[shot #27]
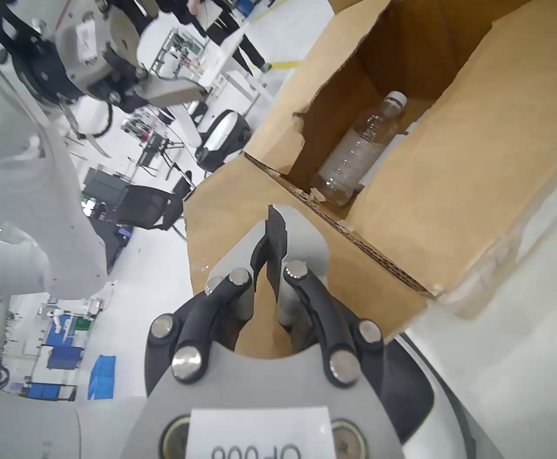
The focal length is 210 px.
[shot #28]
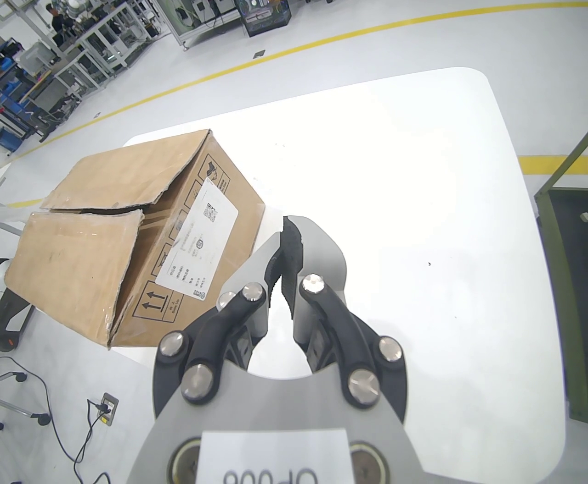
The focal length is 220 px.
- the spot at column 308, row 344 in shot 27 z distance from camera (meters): 0.075
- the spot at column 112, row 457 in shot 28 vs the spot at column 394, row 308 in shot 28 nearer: spot at column 394, row 308 in shot 28
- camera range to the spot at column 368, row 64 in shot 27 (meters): 0.303
